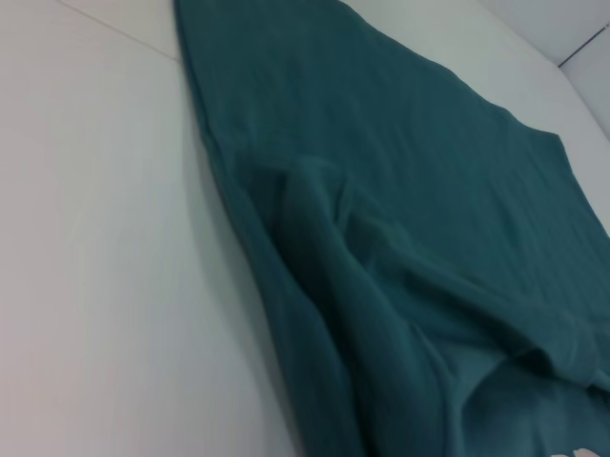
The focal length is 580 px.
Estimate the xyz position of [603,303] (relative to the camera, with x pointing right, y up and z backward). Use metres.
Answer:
(0.258, -0.060, -0.496)

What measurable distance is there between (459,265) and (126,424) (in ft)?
0.812

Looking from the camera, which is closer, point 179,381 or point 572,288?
point 179,381

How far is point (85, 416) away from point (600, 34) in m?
1.100

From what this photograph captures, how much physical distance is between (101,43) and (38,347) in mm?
162

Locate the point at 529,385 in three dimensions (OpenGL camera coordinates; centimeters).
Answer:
(13.3, -8.8, -33.7)

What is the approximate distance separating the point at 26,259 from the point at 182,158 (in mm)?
95

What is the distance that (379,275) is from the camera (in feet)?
1.005

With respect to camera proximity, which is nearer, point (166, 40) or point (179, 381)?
point (179, 381)

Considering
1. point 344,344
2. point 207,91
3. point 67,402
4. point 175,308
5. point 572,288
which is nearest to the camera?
point 67,402

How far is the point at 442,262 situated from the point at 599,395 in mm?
147

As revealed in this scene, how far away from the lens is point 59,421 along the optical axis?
16.6 centimetres

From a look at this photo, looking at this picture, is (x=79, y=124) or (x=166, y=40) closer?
(x=79, y=124)

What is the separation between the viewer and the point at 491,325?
334 millimetres

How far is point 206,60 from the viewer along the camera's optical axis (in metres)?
0.323

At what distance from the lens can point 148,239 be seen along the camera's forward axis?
0.225 metres

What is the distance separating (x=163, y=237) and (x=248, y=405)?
0.073 metres

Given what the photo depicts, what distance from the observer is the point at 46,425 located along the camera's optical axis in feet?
0.535

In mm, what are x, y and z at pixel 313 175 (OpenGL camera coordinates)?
(8, 30, -310)

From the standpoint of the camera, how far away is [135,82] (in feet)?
0.908

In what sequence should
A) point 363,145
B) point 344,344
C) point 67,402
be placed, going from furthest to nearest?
1. point 363,145
2. point 344,344
3. point 67,402

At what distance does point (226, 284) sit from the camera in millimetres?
237

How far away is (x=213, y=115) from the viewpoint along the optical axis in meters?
0.297
